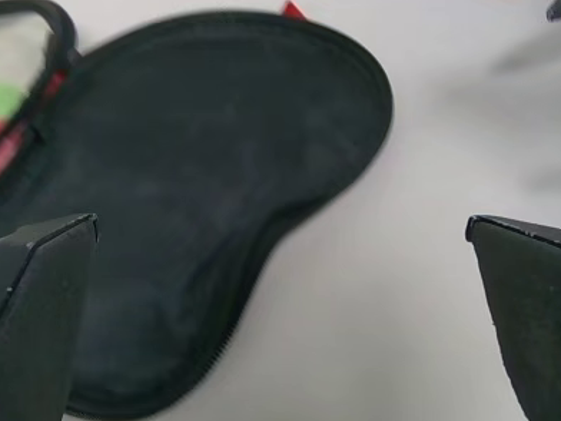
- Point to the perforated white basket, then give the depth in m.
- There isn't a perforated white basket in this view.
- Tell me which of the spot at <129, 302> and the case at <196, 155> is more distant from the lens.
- The case at <196, 155>, it's more distant.
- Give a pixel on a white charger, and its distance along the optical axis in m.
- I don't see a white charger.
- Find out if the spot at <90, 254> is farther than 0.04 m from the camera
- Yes.
